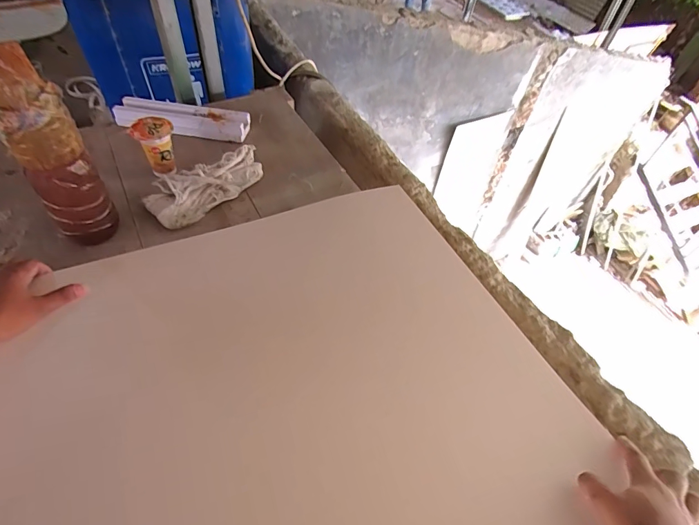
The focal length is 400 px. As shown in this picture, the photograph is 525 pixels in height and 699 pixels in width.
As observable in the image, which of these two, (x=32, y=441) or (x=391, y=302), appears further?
(x=391, y=302)

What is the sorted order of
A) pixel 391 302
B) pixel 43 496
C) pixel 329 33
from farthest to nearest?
1. pixel 329 33
2. pixel 391 302
3. pixel 43 496

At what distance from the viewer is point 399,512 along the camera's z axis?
533 millimetres

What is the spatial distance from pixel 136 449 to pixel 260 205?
1.422 ft

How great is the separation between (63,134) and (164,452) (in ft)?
1.425

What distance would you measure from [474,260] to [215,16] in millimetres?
1041

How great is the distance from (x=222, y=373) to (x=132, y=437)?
13.2 centimetres

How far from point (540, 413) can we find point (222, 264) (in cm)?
50.3

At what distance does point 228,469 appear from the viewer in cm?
53.6

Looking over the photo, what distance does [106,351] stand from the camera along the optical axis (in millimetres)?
521

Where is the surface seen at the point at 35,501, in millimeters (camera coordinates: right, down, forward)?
(-361, 275, 455)

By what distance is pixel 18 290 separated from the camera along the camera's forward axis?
504 mm

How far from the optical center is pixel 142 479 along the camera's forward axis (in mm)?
504

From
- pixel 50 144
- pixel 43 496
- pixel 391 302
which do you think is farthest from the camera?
pixel 391 302

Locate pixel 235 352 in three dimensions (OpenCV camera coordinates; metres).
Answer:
(-0.161, 0.127, 0.559)

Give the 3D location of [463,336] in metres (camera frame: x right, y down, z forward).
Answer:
(0.192, 0.125, 0.671)

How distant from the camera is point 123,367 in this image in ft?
1.721

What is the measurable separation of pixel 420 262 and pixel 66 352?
1.810 feet

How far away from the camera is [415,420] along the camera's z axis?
23.29 inches

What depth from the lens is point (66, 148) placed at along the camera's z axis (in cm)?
52.8

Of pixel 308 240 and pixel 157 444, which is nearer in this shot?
pixel 157 444

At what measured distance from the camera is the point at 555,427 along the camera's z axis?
52.6 cm
